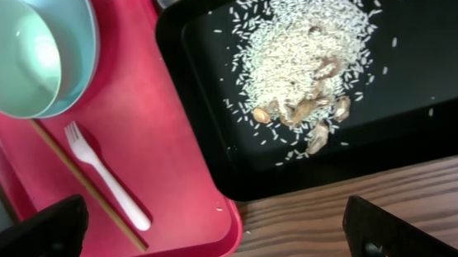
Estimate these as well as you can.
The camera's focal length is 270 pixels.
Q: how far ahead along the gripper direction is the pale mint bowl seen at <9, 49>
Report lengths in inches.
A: 9.0 in.
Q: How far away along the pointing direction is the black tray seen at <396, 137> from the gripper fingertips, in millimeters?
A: 136 mm.
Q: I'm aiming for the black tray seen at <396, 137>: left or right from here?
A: Right.
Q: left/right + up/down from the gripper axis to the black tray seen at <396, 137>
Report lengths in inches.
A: Right: 6.4 in, down: 2.0 in.
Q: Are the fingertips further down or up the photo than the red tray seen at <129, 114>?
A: Down.
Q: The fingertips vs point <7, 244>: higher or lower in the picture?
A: Higher.
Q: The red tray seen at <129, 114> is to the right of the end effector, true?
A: Nope.
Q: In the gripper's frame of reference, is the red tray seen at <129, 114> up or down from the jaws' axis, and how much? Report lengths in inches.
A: Down: 2.2 in.
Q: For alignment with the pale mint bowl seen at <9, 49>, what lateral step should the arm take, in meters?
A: Left: 0.235 m.
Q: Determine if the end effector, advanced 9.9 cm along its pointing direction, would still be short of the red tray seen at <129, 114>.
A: Yep.
